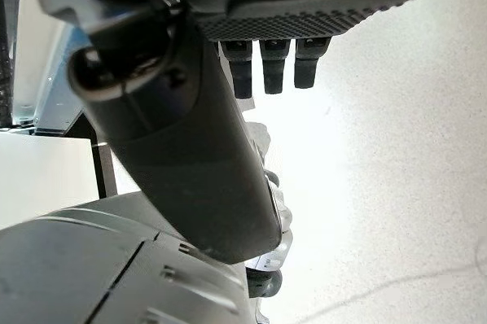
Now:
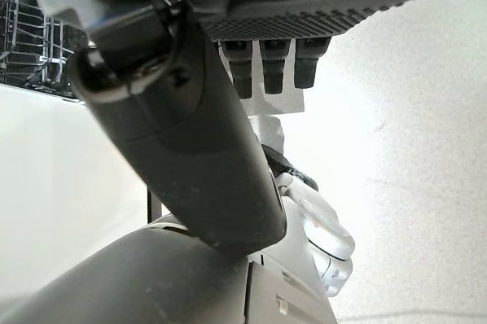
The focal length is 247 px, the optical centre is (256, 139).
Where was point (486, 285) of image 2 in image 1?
[442, 242]
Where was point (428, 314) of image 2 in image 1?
[397, 280]
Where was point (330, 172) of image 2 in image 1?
[287, 162]
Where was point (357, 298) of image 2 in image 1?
[331, 278]
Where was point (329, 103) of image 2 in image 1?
[276, 96]
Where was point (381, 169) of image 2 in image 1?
[333, 151]
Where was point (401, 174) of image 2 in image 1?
[351, 153]
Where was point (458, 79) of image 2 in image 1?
[387, 58]
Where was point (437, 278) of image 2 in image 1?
[398, 243]
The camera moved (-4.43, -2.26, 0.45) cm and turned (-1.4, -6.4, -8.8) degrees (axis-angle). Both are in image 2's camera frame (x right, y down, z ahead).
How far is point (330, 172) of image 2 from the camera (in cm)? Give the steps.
Match in image 1: (287, 162)
Lens distortion: small
Without the rotation = (287, 162) rotated by (1.4, 6.4, 8.8) degrees = (312, 163)
Disparity in x = 312 - 330 = -18 px
Pixels from centre = 312 - 256 = 56 px
Depth = (focal length * move right - pixels from centre * move ahead) / disparity = (247 * (-4.43) - 56 * 0.45) / (-18) = (-1094.21 - 25.2) / (-18) = -1119.41 / (-18) = 62.2 cm
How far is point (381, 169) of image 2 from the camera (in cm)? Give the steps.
Match in image 1: (333, 151)
Lens distortion: small
Without the rotation = (333, 151) rotated by (1.4, 6.4, 8.8) degrees = (362, 160)
Disparity in x = 362 - 381 = -19 px
Pixels from centre = 362 - 256 = 106 px
Depth = (focal length * move right - pixels from centre * move ahead) / disparity = (247 * (-4.43) - 106 * 0.45) / (-19) = (-1094.21 - 47.7) / (-19) = -1141.91 / (-19) = 60.1 cm
